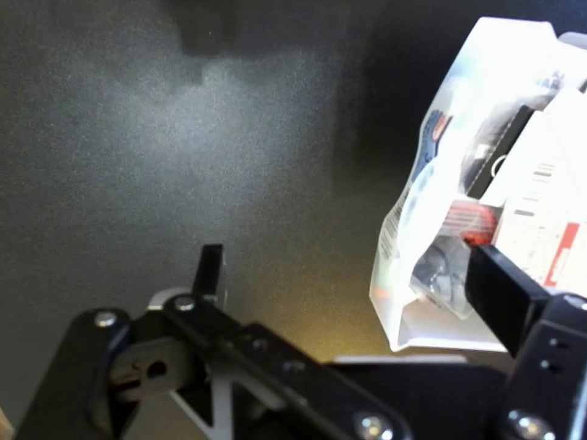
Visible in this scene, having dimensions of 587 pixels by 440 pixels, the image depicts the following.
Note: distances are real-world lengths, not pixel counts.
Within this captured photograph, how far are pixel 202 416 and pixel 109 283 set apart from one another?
0.921 feet

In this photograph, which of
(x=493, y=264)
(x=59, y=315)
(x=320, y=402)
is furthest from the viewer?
(x=59, y=315)

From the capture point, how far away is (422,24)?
312 mm

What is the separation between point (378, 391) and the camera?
0.290 feet

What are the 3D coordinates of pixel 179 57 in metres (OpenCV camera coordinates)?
(-0.075, -0.107, 0.290)

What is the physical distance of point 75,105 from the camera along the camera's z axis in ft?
0.953

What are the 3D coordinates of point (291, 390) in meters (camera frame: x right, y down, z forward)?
(0.000, 0.030, 0.079)

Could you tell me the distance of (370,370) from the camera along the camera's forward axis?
0.311ft

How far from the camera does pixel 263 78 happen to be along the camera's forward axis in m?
0.307

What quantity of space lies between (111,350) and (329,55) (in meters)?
0.265

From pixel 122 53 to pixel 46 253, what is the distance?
16.3 centimetres

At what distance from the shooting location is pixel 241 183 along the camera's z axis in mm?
338

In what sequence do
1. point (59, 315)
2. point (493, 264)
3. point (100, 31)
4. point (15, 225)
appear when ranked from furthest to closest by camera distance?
1. point (59, 315)
2. point (15, 225)
3. point (100, 31)
4. point (493, 264)

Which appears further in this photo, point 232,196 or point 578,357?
point 232,196

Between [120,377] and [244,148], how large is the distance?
240 mm

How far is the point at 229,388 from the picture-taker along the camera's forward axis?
95 mm

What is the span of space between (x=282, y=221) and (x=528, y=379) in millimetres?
283

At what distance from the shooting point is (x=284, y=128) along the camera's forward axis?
325 mm

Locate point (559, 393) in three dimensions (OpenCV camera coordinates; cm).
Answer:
(4.5, 3.0, 7.9)

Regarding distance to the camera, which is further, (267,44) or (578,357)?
(267,44)

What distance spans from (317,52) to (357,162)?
0.088 metres

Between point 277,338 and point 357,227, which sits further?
point 357,227

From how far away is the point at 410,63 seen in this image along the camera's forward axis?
0.323 m
